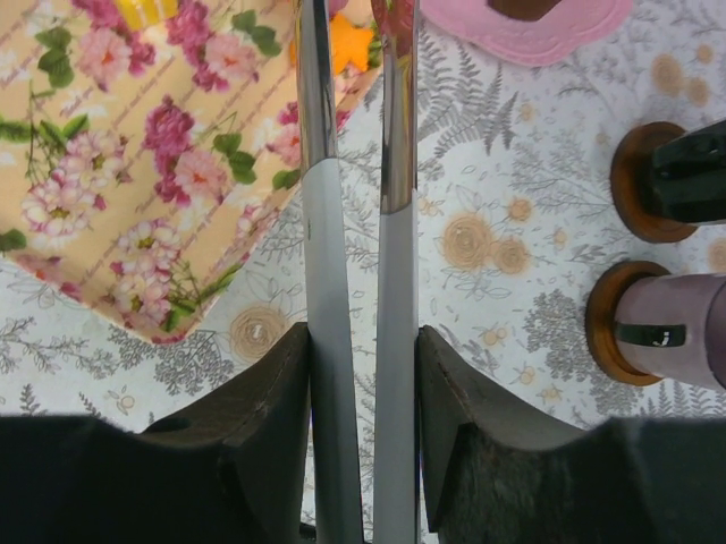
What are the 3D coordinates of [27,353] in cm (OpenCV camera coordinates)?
(-20.0, 4.8, 29.1)

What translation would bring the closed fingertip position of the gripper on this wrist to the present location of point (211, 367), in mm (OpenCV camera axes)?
(-100, 43, 173)

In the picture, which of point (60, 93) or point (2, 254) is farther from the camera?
point (60, 93)

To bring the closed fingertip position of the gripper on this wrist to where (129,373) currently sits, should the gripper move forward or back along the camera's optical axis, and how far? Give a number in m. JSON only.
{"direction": "forward", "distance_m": 0.158}

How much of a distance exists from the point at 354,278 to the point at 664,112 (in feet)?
1.10

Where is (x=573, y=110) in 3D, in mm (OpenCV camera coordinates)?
(179, -138, 416)

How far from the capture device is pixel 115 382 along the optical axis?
0.30 m

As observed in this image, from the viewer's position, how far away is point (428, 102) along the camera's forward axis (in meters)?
0.37

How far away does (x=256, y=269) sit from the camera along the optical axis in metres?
0.33

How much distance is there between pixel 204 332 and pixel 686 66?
491mm

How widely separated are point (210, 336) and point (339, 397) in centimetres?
21.9

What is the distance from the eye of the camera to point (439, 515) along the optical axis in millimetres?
97

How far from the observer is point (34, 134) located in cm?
29.0

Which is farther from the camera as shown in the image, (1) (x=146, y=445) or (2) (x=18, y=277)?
(2) (x=18, y=277)

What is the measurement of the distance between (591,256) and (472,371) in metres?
0.36

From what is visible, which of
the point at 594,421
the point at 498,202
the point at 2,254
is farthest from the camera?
the point at 594,421

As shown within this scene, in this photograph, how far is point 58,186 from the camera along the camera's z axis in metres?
0.29

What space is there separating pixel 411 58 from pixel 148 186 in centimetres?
21.9

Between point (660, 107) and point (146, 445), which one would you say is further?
point (660, 107)

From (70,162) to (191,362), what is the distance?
14.2cm

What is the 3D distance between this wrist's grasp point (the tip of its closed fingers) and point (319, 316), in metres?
0.02

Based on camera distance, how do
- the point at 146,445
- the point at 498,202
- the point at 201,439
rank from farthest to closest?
the point at 498,202, the point at 201,439, the point at 146,445

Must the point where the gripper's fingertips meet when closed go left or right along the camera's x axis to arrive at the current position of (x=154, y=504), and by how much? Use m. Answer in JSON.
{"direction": "left", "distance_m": 0.020}

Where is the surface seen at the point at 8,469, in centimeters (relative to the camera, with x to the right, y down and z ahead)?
(-2.3, 1.3, 3.2)

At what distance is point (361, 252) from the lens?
1.166ft

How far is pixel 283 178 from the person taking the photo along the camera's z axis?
0.34 meters

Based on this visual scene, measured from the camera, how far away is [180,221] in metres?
0.32
